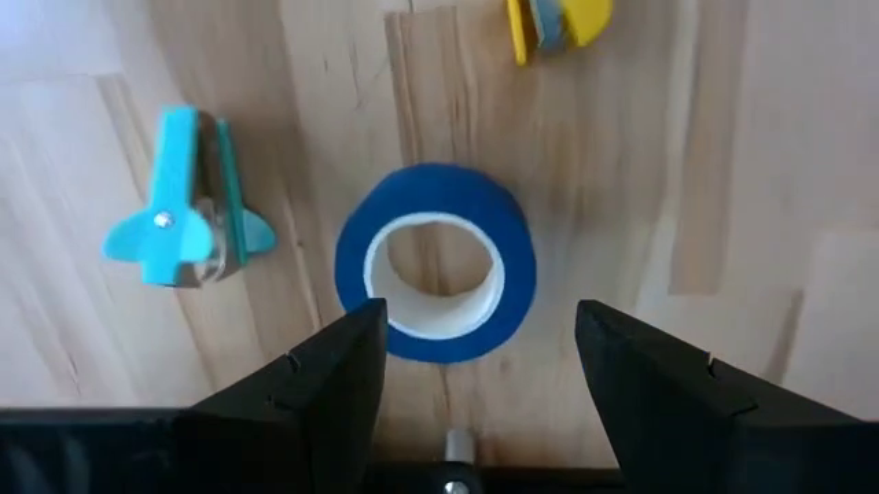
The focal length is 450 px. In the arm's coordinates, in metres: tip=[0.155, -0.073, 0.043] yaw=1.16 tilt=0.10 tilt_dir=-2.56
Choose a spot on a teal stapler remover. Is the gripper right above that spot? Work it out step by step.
Teal stapler remover: pixel (194, 235)
Going straight down, the gripper lands at: (484, 283)
Offset right in the picture ≈ -0.081 m
Offset up in the picture ≈ 0.018 m
Picture right, in the arm's axes = (cos(yaw), sin(yaw)) = (cos(1.16), sin(1.16)) = (0.399, 0.917)
Picture up, in the arm's axes = (-sin(yaw), cos(yaw)) = (-0.917, 0.399)
Move = offset right × picture right + offset up × picture up = -0.081 × (0.399, 0.917) + 0.018 × (-0.917, 0.399) = (-0.049, -0.067) m
Target = tip + move = (0.155, -0.073) + (-0.049, -0.067) = (0.106, -0.140) m
Distance to move = √((-0.049)² + (-0.067)²) = 0.083 m
Lined up (within 0.02 m)? 0.083 ≥ 0.02, so no
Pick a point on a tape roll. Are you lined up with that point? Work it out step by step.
Tape roll: pixel (447, 330)
Going straight down, the gripper lands at: (484, 283)
Offset right in the picture ≈ -0.012 m
Offset up in the picture ≈ -0.016 m
Picture right, in the arm's axes = (cos(yaw), sin(yaw)) = (cos(1.16), sin(1.16)) = (0.399, 0.917)
Picture up, in the arm's axes = (-sin(yaw), cos(yaw)) = (-0.917, 0.399)
Move = offset right × picture right + offset up × picture up = -0.012 × (0.399, 0.917) + (-0.016) × (-0.917, 0.399) = (0.010, -0.017) m
Target = tip + move = (0.155, -0.073) + (0.010, -0.017) = (0.165, -0.090) m
Distance to move = √(0.010² + (-0.017)²) = 0.01972 m
Lined up (within 0.02 m)? 0.01972 < 0.02, so yes
